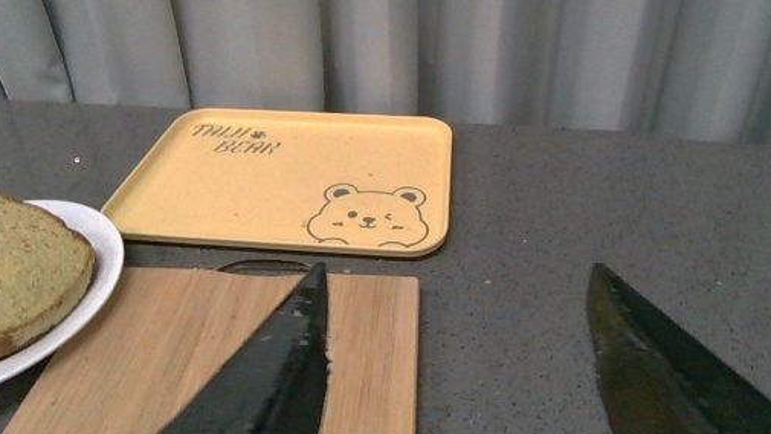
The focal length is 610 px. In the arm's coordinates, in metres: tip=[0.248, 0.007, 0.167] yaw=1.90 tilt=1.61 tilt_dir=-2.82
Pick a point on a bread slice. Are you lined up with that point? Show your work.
Bread slice: pixel (0, 271)
Going straight down, the gripper lands: below the picture
Gap right in the picture ≈ -0.281 m
Gap up in the picture ≈ 0.240 m
Picture right, in the arm's axes = (cos(yaw), sin(yaw)) = (cos(1.90), sin(1.90)) = (-0.323, 0.946)
Picture up, in the arm's axes = (-sin(yaw), cos(yaw)) = (-0.946, -0.323)
Move = gap right × picture right + gap up × picture up = -0.281 × (-0.323, 0.946) + 0.240 × (-0.946, -0.323) = (-0.136, -0.343) m
Goal = tip + move = (0.248, 0.007) + (-0.136, -0.343) = (0.112, -0.336) m
Length of the move = √((-0.136)² + (-0.343)²) = 0.369 m
Lined up (within 0.02 m)? 0.369 ≥ 0.02, so no
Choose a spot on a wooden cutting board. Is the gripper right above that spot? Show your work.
Wooden cutting board: pixel (170, 326)
Going straight down, the gripper lands: below the picture
Gap right in the picture ≈ -0.172 m
Gap up in the picture ≈ 0.235 m
Picture right, in the arm's axes = (cos(yaw), sin(yaw)) = (cos(1.90), sin(1.90)) = (-0.323, 0.946)
Picture up, in the arm's axes = (-sin(yaw), cos(yaw)) = (-0.946, -0.323)
Move = gap right × picture right + gap up × picture up = -0.172 × (-0.323, 0.946) + 0.235 × (-0.946, -0.323) = (-0.167, -0.239) m
Goal = tip + move = (0.248, 0.007) + (-0.167, -0.239) = (0.081, -0.232) m
Length of the move = √((-0.167)² + (-0.239)²) = 0.292 m
Lined up (within 0.02 m)? 0.292 ≥ 0.02, so no
